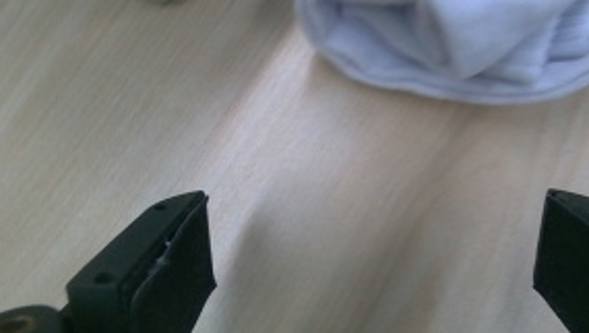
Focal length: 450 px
Operator: How far does the camera sit from the surface at x=226, y=164?
A: 13.5 centimeters
B: 7.0 centimeters
Robot: A
Operator: Pick the farther one: the surface at x=11, y=34 or the surface at x=461, y=329.
A: the surface at x=11, y=34
B: the surface at x=461, y=329
Robot: A
Operator: Tell me the distance from the viewpoint to the surface at x=166, y=65.
A: 14.1 centimeters
B: 23.7 centimeters
C: 39.7 centimeters
Robot: A
Operator: Give me the range from the camera to the surface at x=360, y=284.
A: 8.3 centimeters
B: 12.6 centimeters
Robot: B
Operator: Estimate how far the surface at x=360, y=284 lies from the surface at x=11, y=34 in the physical scene.
A: 21.2 centimeters
B: 13.0 centimeters
C: 34.4 centimeters
Robot: B
Operator: Let me know whether the surface at x=366, y=71 is farther from the camera than 30 centimeters.
A: No
B: Yes
Robot: A
